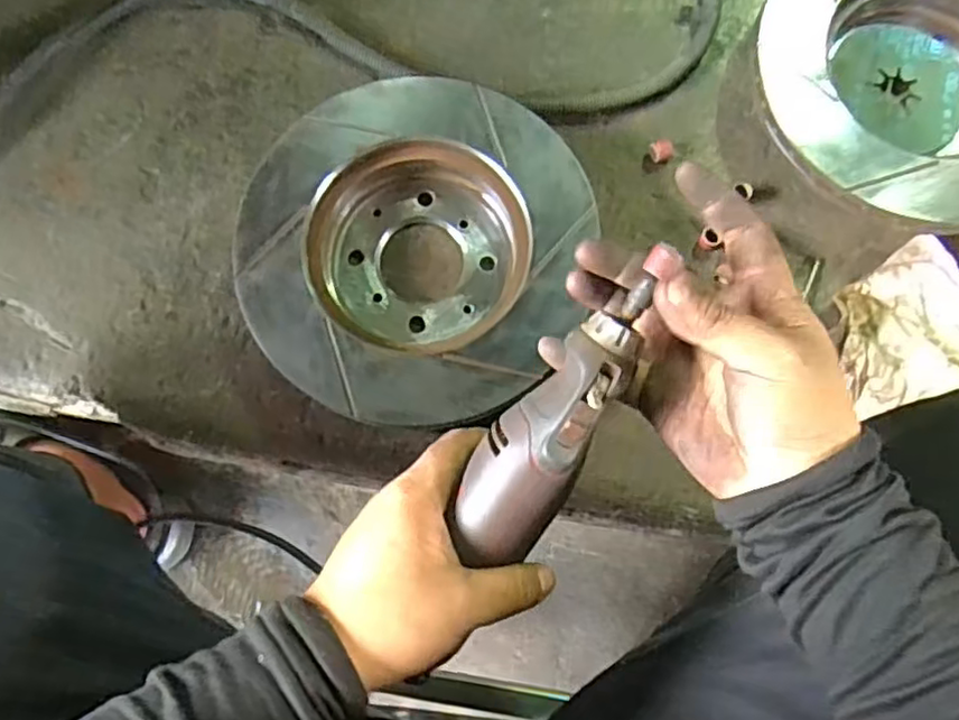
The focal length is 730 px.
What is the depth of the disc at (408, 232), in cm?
53.0
